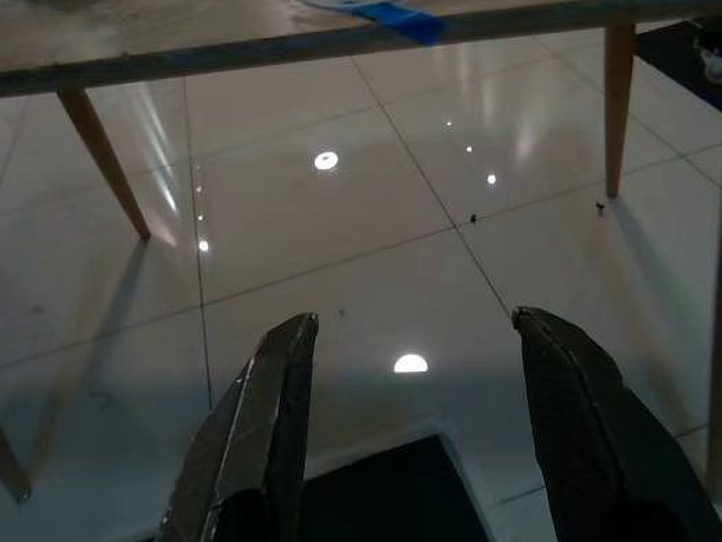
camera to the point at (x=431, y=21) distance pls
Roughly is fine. Approximately 15 in
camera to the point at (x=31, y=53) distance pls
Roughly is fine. Approximately 17 in
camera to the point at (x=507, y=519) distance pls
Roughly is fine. Approximately 32 in
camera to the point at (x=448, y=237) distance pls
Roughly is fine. Approximately 46 in
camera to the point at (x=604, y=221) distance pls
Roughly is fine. Approximately 45 in
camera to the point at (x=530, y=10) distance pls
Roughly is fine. Approximately 15 in
